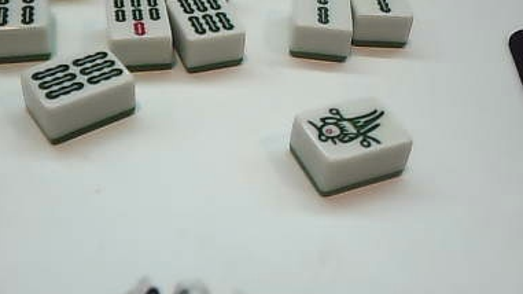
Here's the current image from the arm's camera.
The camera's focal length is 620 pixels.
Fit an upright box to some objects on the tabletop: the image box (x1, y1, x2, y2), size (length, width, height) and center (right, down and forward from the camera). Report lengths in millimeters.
1. white mahjong tile: [290, 98, 412, 196]; [44, 33, 22]; [38, 1, 283] mm

